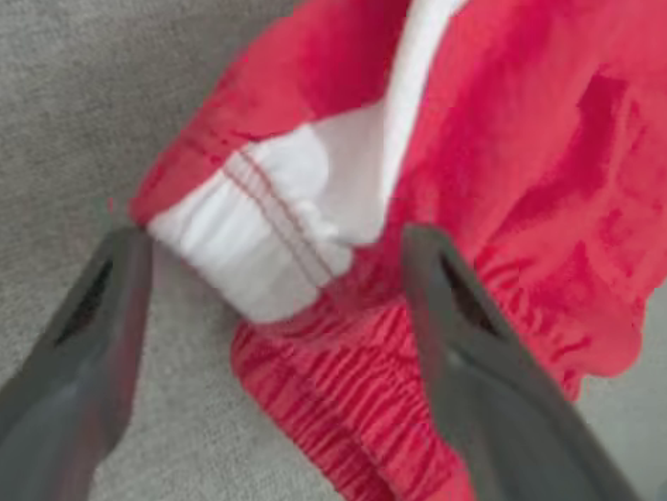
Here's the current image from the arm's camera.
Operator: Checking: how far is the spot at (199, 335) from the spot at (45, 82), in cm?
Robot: 7.1 cm
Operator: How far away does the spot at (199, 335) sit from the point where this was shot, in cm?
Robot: 17.2 cm
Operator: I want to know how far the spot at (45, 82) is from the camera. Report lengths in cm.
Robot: 13.7 cm
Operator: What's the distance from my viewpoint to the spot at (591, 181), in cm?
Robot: 18.3 cm
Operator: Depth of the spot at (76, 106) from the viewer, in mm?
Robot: 142 mm
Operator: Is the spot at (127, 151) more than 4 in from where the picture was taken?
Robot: Yep
